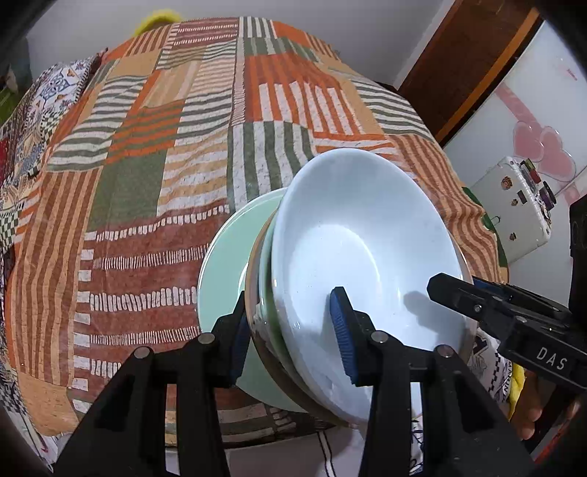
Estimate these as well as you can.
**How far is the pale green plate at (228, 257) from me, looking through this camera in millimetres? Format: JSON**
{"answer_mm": 174}

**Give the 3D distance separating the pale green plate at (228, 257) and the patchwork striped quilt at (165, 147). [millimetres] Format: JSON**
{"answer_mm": 180}

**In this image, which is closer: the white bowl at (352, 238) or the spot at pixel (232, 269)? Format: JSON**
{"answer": "white bowl at (352, 238)"}

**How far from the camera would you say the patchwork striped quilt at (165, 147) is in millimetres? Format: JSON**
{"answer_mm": 235}

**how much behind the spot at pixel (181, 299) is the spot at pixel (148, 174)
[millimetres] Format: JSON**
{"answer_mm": 40}

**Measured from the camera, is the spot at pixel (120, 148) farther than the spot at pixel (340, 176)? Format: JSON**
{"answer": true}

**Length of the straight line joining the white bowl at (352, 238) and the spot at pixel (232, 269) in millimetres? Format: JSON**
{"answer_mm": 95}

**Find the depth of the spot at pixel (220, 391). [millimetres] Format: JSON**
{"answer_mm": 142}

